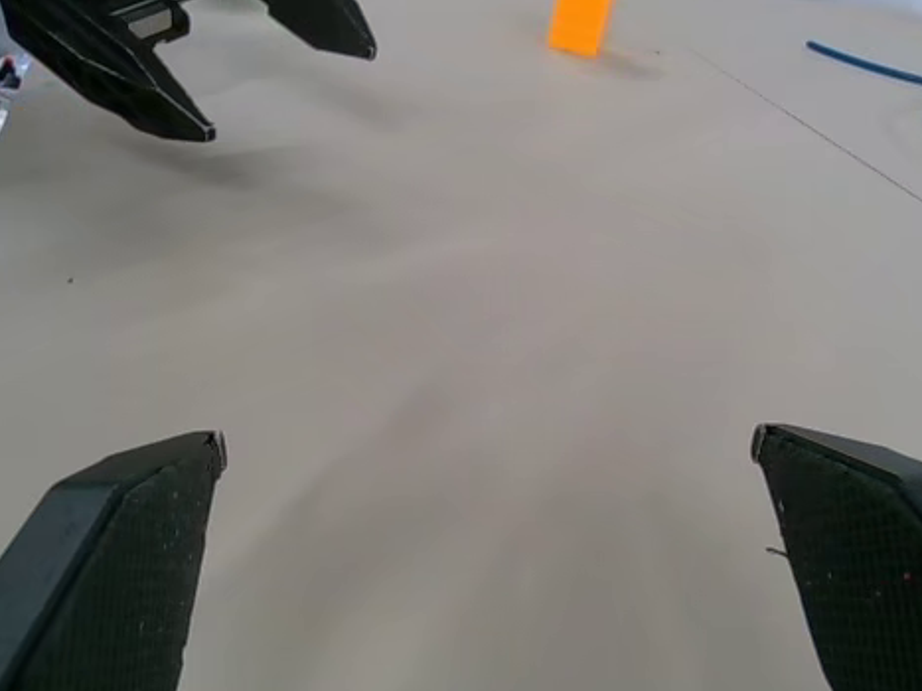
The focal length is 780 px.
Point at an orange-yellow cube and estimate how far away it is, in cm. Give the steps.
Position in the image: (583, 14)
Edge pixels: (555, 7), (611, 18)
Apparent size = sqrt((611 - 555)^2 + (18 - 7)^2) = 57 px
True size ≈ 3.5 cm
Depth = focal length * true size / apparent size = 780 * 3.5 / 57 = 47.9 cm
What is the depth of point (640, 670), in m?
0.141
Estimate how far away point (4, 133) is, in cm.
27.9
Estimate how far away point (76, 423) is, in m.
0.179
